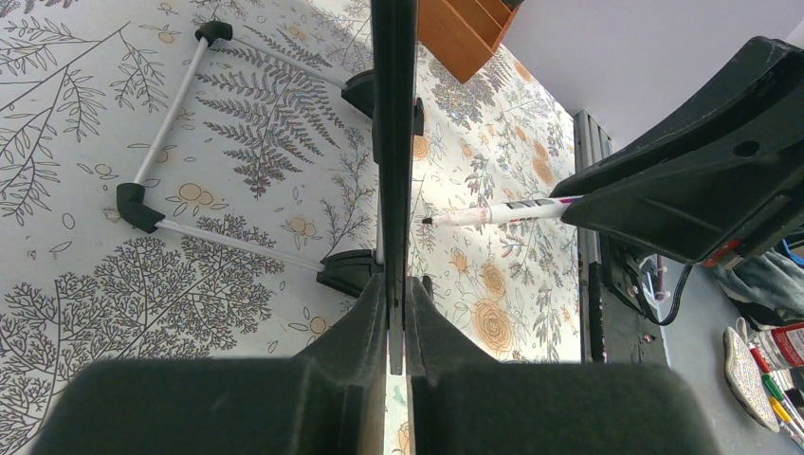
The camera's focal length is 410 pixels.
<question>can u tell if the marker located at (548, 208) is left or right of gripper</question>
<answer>right</answer>
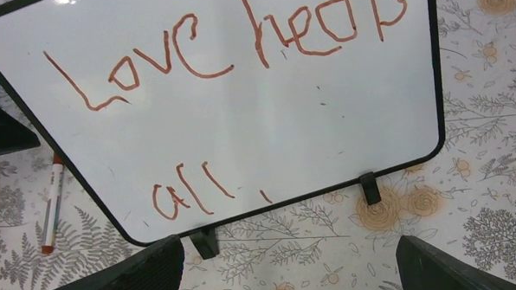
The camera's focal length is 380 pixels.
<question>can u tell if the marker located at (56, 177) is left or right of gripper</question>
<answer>left</answer>
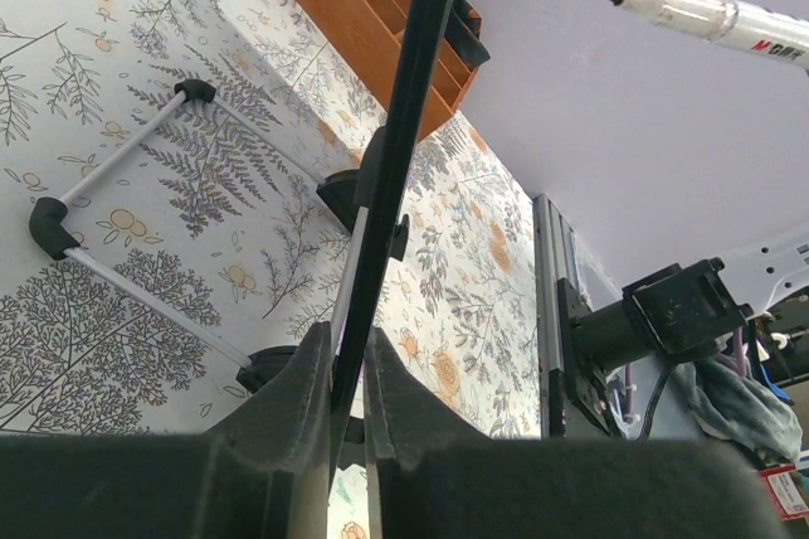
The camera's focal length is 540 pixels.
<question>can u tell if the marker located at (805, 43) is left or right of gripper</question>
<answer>right</answer>
